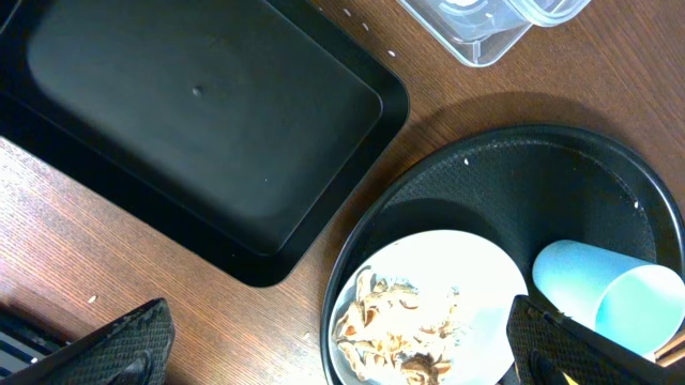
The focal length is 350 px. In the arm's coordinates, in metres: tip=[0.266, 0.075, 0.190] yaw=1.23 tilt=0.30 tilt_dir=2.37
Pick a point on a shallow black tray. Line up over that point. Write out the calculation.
Shallow black tray: pixel (208, 106)
Where the gripper would land: (312, 189)
Offset right in the image ~ -0.080 m
Offset up in the image ~ 0.066 m
Image right, in the arm's axes = (cos(yaw), sin(yaw)) = (cos(1.23), sin(1.23)) = (0.334, 0.942)
Image up, in the arm's axes = (-sin(yaw), cos(yaw)) = (-0.942, 0.334)
Move = offset right * image right + offset up * image up = -0.080 * (0.334, 0.942) + 0.066 * (-0.942, 0.334) = (-0.089, -0.053) m
Goal = tip + move = (0.266, 0.075) + (-0.089, -0.053) = (0.177, 0.022) m
Distance to move = sqrt((-0.089)**2 + (-0.053)**2) = 0.104 m
Already lined up (within 0.02 m)? 0.104 >= 0.02, so no
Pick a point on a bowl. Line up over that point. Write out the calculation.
Bowl: pixel (441, 260)
Where the gripper would land: (312, 189)
Offset right in the image ~ 0.115 m
Offset up in the image ~ -0.065 m
Image right, in the arm's axes = (cos(yaw), sin(yaw)) = (cos(1.23), sin(1.23)) = (0.334, 0.942)
Image up, in the arm's axes = (-sin(yaw), cos(yaw)) = (-0.942, 0.334)
Move = offset right * image right + offset up * image up = 0.115 * (0.334, 0.942) + (-0.065) * (-0.942, 0.334) = (0.100, 0.087) m
Goal = tip + move = (0.266, 0.075) + (0.100, 0.087) = (0.366, 0.162) m
Distance to move = sqrt(0.100**2 + 0.087**2) = 0.133 m
Already lined up (within 0.02 m)? 0.133 >= 0.02, so no
